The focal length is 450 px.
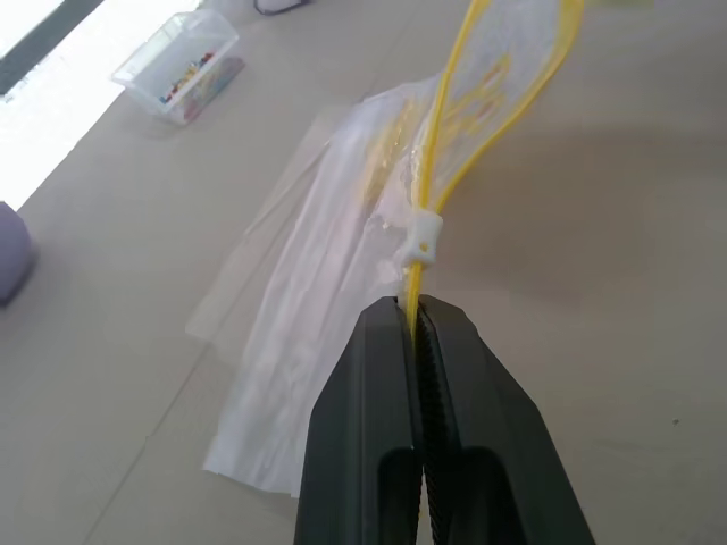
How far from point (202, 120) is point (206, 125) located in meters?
0.014

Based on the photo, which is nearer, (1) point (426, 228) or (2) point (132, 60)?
(1) point (426, 228)

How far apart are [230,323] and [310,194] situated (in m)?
0.086

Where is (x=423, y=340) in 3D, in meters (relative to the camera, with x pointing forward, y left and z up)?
(0.079, -0.011, -0.011)

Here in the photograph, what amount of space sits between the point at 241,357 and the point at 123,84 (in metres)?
0.342

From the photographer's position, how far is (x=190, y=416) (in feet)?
0.727

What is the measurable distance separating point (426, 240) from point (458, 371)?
35mm

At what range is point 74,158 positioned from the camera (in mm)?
536

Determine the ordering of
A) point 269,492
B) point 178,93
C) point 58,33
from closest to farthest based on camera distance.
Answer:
point 269,492 → point 178,93 → point 58,33

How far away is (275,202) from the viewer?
0.934 ft

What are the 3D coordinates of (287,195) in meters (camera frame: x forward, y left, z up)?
(0.282, 0.046, 0.052)

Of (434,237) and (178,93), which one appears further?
(178,93)

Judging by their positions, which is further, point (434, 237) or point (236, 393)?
point (236, 393)

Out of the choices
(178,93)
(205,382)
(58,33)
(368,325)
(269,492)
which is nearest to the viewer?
(368,325)

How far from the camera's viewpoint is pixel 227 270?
0.889ft

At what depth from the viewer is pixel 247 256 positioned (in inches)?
10.63

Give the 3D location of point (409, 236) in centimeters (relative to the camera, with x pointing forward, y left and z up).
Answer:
(9.4, -1.0, 0.9)

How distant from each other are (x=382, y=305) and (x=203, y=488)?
154mm

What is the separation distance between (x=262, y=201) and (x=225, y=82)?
0.201m

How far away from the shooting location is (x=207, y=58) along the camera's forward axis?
0.427 meters

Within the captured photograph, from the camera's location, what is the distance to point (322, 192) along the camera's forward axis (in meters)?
0.254

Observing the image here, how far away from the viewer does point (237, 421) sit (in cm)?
20.4

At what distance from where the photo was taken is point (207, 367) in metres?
0.235
